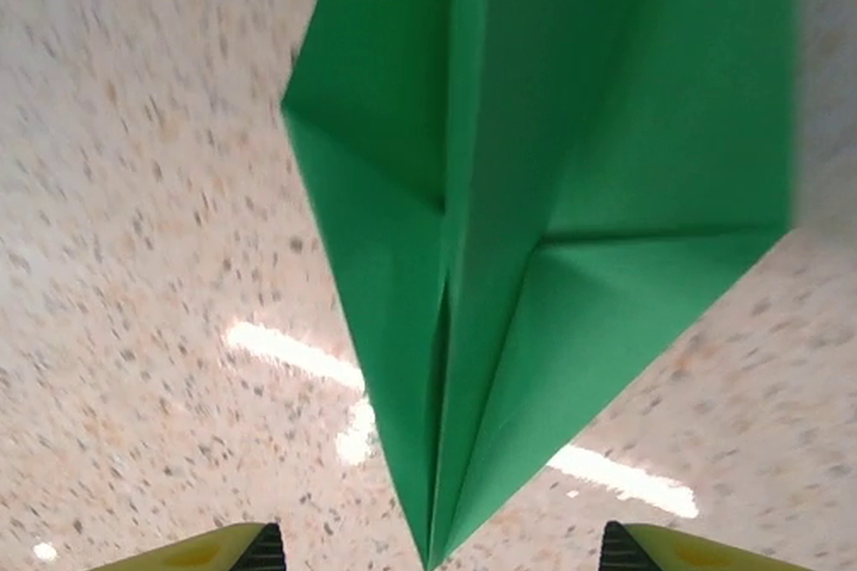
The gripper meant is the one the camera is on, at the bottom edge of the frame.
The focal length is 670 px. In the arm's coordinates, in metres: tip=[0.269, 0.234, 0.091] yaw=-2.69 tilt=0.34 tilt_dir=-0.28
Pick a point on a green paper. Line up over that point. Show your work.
Green paper: at (539, 101)
Spot straight below the gripper: (520, 381)
Gap right in the picture: about 0.005 m
Gap up in the picture: about 0.064 m
Picture right, in the arm's axes = (cos(yaw), sin(yaw)) = (cos(-2.69), sin(-2.69)) = (-0.900, -0.436)
Picture up, in the arm's axes = (-sin(yaw), cos(yaw)) = (0.436, -0.900)
Move = gap right * picture right + gap up * picture up = 0.005 * (-0.900, -0.436) + 0.064 * (0.436, -0.900) = (0.023, -0.060) m
Target = tip + move = (0.269, 0.234) + (0.023, -0.060) = (0.292, 0.174) m
Length of the move = sqrt(0.023^2 + (-0.060)^2) = 0.064 m
Lined up before moving (within 0.02 m)? 0.064 >= 0.02, so no
